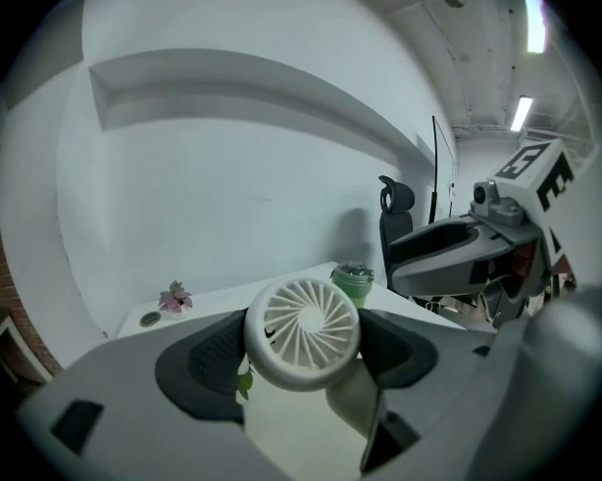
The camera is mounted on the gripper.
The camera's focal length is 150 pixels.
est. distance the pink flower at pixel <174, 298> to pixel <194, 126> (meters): 0.507
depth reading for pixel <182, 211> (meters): 0.392
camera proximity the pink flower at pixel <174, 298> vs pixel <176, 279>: pink flower at pixel <174, 298>
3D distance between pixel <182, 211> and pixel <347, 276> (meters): 0.506
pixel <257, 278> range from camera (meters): 0.579
